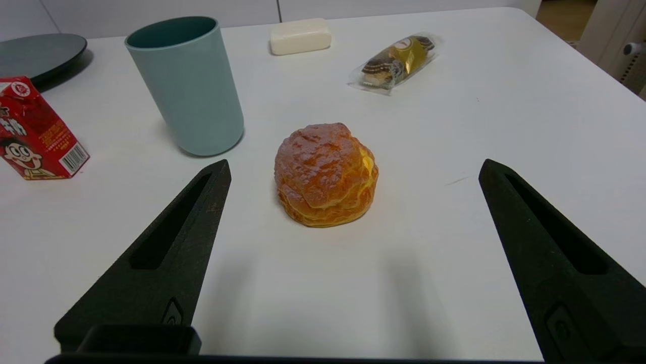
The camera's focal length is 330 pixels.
(1) Which is at less depth: pixel (160, 162) or the brown bun at (325, 174)? Answer in JSON.
Solution: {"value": "brown bun at (325, 174)"}
(2) Is pixel (514, 242) in excess of 2 in from the lens? Answer in JSON.
Solution: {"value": true}
(3) Based on this photo, what's the distance between the brown bun at (325, 174) and pixel (514, 242) in inches? Answer in JSON.
Solution: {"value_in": 4.8}
(4) Give the depth of pixel (303, 69) relative to the camera. Answer in inches. Answer in JSON.
Solution: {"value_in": 17.7}
(5) Can you tell if pixel (515, 253) is closer to the camera than pixel (98, 26)? Answer in JSON.
Solution: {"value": true}
(6) Looking at this photo, what's the depth of pixel (554, 277) in inches? Answer in JSON.
Solution: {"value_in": 3.2}
